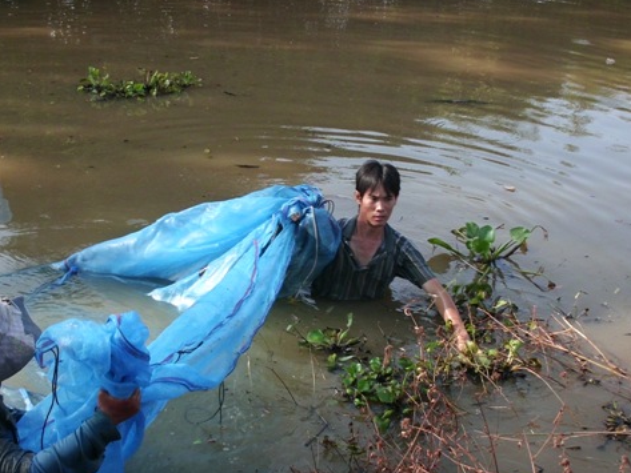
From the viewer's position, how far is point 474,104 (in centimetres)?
736

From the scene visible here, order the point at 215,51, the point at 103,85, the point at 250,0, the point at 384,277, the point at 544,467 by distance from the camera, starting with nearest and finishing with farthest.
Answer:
the point at 544,467
the point at 384,277
the point at 103,85
the point at 215,51
the point at 250,0

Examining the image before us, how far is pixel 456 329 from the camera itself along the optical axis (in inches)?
143

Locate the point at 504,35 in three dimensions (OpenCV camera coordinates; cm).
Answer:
(244, -260, 1033)

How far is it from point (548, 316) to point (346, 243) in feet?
3.66

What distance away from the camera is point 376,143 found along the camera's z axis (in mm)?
6268

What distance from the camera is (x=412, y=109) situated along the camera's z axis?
7101mm

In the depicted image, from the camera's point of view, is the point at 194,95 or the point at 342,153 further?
the point at 194,95

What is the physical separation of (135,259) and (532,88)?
5358 mm

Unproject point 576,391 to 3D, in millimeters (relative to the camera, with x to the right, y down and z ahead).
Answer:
(1129, 669, 3432)

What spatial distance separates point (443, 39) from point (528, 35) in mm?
1298

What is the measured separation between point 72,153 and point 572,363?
3.70 metres

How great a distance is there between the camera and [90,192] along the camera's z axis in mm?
5027

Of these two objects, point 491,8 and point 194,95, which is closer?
point 194,95

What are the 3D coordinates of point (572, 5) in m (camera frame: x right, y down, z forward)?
(4.15, -3.72, 12.93)

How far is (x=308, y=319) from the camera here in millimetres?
3921

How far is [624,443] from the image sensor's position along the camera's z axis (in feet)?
10.1

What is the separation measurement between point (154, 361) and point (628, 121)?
576 cm

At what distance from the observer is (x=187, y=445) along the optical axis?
2.95 m

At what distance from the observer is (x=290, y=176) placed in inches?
217

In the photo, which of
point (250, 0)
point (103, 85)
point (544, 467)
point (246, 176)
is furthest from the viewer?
point (250, 0)

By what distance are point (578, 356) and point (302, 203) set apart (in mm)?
1419

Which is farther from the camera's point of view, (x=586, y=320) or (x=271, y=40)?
(x=271, y=40)
